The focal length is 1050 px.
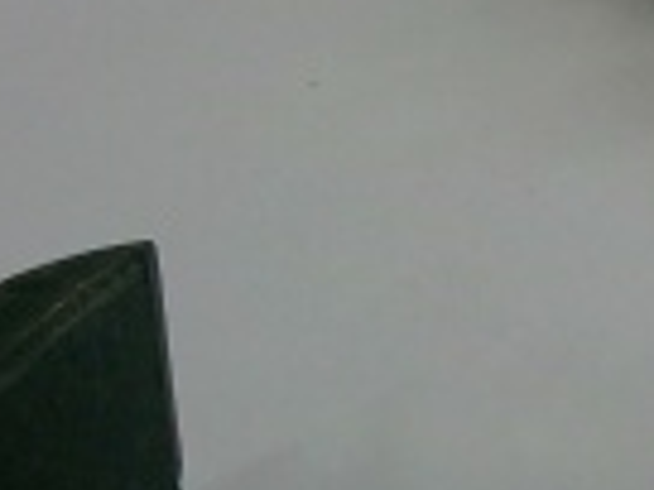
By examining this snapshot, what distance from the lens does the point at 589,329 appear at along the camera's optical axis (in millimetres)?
195

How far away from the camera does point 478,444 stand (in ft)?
0.59

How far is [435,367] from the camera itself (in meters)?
0.19

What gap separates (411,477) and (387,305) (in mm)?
39

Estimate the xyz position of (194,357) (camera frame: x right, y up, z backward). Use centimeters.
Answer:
(-2.2, -2.0, -19.7)

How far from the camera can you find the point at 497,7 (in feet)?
0.90

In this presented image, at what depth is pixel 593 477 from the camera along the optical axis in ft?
0.56

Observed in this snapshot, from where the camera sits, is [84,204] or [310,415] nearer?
[310,415]

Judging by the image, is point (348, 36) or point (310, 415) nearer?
point (310, 415)

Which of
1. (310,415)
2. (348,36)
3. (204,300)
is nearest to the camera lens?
(310,415)

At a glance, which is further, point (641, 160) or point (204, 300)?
point (641, 160)

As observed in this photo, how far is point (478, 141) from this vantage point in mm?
236

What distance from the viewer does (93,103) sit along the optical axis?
251 mm

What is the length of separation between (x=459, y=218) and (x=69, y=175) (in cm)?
8.0

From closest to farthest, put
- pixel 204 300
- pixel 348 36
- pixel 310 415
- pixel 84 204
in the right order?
pixel 310 415 < pixel 204 300 < pixel 84 204 < pixel 348 36

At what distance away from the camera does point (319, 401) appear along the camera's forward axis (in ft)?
0.62

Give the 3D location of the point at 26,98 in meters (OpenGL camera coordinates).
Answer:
(-0.064, 0.032, -0.252)

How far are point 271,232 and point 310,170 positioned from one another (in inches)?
0.79

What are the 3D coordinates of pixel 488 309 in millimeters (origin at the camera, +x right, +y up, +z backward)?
(31, -13, -200)

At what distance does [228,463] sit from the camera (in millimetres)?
180

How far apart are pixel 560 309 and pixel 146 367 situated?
0.13m

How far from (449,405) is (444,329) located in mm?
18
